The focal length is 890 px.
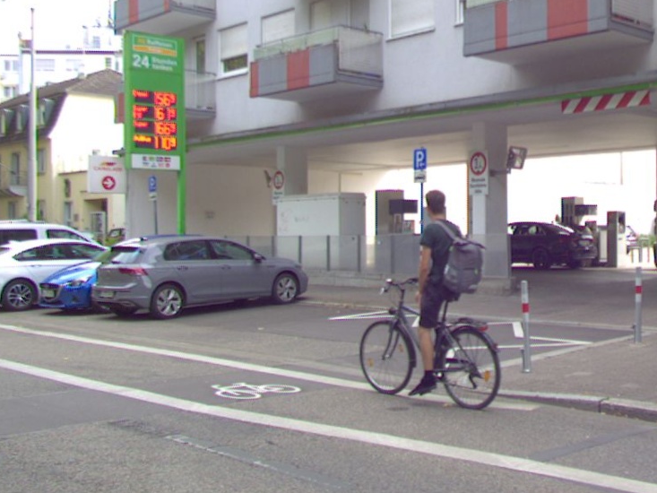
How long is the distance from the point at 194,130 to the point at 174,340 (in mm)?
14675

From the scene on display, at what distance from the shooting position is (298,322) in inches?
628

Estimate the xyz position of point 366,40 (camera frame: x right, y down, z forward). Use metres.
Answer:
(0.91, -4.74, 21.28)

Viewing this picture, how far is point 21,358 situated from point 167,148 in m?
12.0

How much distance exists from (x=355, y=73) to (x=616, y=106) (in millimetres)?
7269

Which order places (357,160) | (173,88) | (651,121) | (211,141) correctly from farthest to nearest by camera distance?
(357,160) > (211,141) > (173,88) > (651,121)

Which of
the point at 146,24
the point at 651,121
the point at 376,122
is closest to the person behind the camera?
the point at 651,121

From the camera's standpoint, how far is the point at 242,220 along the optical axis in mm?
34056

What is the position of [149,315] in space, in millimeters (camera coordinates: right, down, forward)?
(-3140, 1190, 17148)

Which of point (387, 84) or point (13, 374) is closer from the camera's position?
point (13, 374)

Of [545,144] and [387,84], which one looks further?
[545,144]

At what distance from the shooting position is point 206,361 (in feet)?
37.7

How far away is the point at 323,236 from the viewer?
2420 centimetres

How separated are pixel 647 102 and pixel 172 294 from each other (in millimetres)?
9309

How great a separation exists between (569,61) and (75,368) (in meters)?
10.5

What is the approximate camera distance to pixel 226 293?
1804 centimetres

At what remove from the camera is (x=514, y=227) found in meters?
19.7

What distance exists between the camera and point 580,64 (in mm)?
16453

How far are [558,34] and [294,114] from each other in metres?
10.1

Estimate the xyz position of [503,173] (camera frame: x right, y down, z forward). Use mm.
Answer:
(3894, -1592, 19708)

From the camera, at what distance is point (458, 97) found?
19.1m

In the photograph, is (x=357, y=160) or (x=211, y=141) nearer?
(x=211, y=141)

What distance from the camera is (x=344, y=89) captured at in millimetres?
21255
